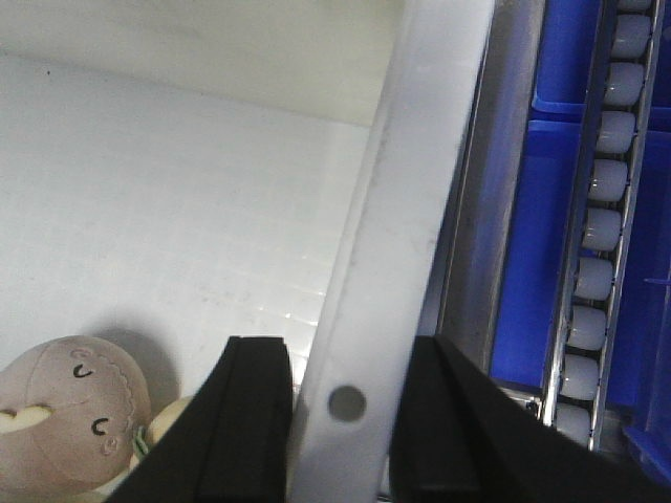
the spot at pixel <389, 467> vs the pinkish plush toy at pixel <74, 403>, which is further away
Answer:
the pinkish plush toy at pixel <74, 403>
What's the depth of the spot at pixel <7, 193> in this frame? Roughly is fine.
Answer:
37 cm
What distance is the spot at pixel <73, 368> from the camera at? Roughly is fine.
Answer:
26 cm
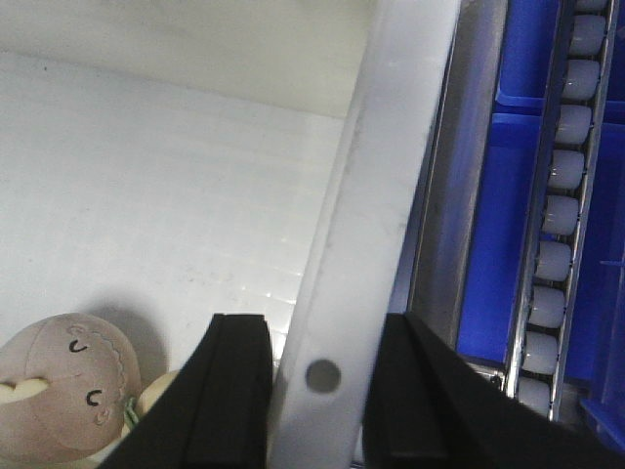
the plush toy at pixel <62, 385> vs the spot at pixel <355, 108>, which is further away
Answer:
the plush toy at pixel <62, 385>
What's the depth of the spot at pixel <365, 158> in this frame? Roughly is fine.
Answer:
10 cm
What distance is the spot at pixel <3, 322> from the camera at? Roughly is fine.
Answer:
35 cm
